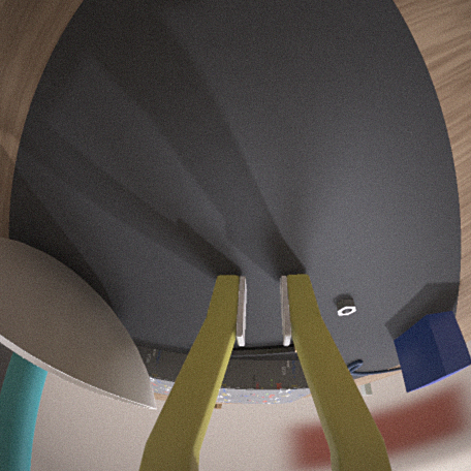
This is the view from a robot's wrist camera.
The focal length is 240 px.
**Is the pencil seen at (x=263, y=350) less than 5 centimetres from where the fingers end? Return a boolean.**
false

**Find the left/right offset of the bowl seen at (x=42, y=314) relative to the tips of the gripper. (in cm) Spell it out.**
left by eight centimetres

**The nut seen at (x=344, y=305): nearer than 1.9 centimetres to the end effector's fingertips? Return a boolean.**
false

